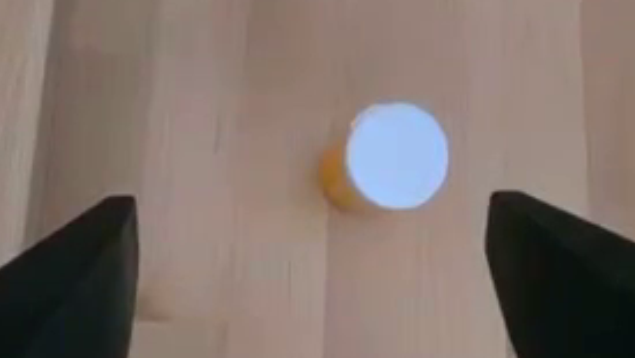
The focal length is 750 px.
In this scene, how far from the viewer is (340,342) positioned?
1.236 feet

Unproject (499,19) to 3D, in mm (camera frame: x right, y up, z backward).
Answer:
(101, 89, -419)

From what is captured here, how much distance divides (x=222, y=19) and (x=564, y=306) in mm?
322

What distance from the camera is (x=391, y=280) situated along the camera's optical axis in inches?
15.20

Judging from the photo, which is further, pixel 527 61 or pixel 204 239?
pixel 527 61

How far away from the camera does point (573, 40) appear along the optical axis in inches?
16.77

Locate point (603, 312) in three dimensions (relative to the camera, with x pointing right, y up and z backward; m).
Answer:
(0.030, -0.014, -0.083)

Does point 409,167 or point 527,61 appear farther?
point 527,61

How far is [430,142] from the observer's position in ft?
1.064

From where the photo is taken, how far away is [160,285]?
362 mm

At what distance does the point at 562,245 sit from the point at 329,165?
27.9 cm

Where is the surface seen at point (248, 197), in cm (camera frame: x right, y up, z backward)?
(-3.5, -0.9, -37.7)

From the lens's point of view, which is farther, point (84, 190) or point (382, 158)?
point (84, 190)

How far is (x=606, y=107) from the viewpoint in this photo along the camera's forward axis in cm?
42.4

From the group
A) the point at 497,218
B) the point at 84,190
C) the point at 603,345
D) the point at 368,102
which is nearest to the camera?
the point at 603,345

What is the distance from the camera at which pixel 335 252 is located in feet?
1.253

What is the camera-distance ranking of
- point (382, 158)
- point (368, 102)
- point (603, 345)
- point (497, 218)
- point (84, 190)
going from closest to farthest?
point (603, 345)
point (497, 218)
point (382, 158)
point (84, 190)
point (368, 102)

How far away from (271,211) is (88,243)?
11.54 inches

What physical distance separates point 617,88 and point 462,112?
0.092 metres

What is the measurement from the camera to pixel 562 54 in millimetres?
423

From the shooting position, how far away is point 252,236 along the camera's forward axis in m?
0.375

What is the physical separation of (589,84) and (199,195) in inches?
8.81

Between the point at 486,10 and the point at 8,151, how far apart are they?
263 mm
